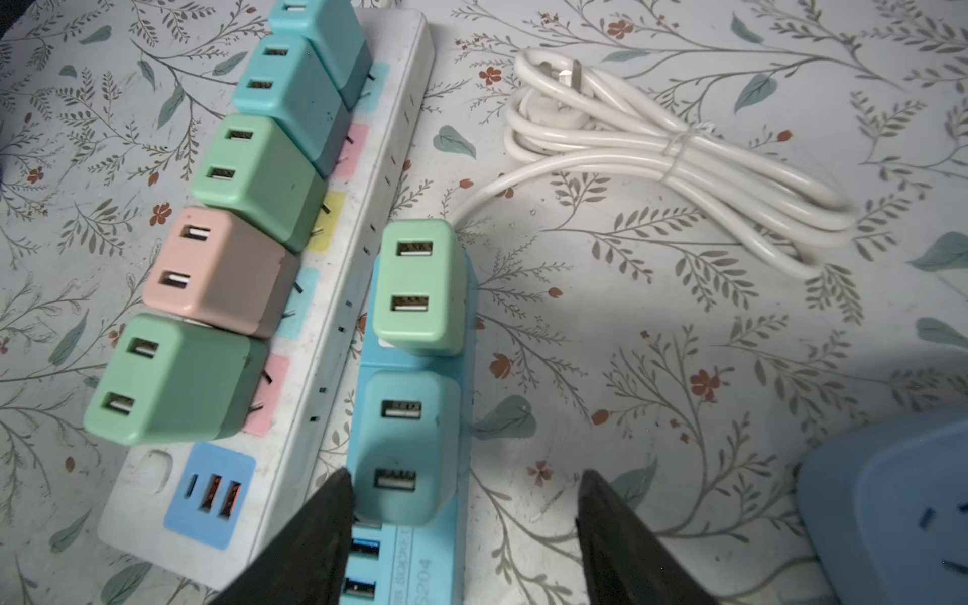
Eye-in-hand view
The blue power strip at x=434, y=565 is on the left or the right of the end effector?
left
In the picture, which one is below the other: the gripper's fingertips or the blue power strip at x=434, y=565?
the blue power strip at x=434, y=565
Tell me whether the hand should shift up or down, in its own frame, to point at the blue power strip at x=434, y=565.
down
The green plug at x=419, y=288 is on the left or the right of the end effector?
left
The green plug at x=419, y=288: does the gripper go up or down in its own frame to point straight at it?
up
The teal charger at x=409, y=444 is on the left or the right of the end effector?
left
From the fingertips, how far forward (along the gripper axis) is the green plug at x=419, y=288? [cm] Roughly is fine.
4
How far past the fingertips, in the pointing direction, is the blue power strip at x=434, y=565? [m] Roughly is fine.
0.01
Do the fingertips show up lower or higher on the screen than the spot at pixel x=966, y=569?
higher
